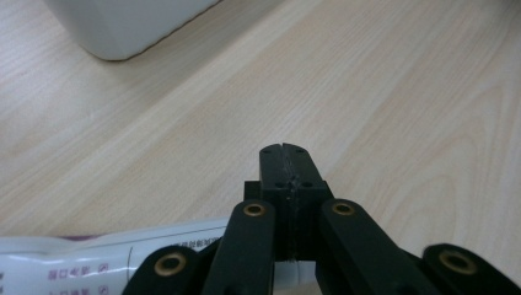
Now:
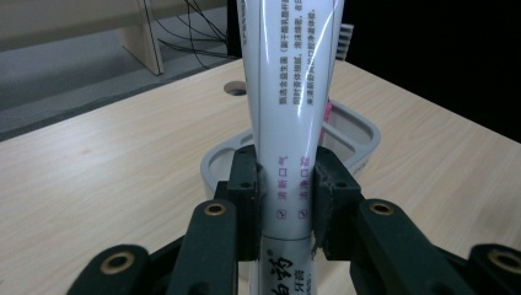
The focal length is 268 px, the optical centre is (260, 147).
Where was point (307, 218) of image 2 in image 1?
moved
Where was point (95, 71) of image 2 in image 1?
out of view
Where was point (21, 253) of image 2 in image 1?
out of view
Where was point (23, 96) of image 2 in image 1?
out of view
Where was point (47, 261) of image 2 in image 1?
out of view
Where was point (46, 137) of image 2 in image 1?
out of view
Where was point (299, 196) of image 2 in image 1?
moved
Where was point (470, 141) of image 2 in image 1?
out of view
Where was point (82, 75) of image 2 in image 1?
out of view
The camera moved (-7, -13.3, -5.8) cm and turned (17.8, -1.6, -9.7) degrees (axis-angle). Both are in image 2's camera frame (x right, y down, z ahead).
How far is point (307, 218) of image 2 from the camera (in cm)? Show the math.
In image 1: it moved, so can't triangulate
Estimated depth ~ 9.1 cm
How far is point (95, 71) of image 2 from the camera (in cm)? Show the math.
In image 1: out of view, so can't triangulate
Estimated depth ~ 163.1 cm
